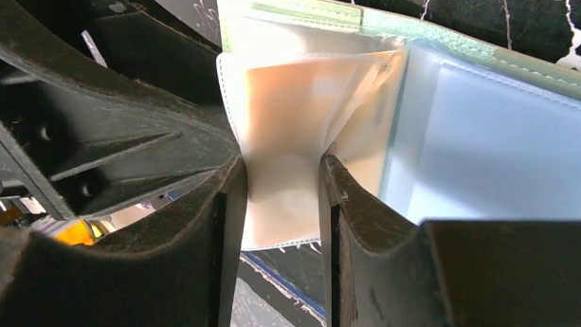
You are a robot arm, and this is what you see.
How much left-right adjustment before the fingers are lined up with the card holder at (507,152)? 0.070 m right.
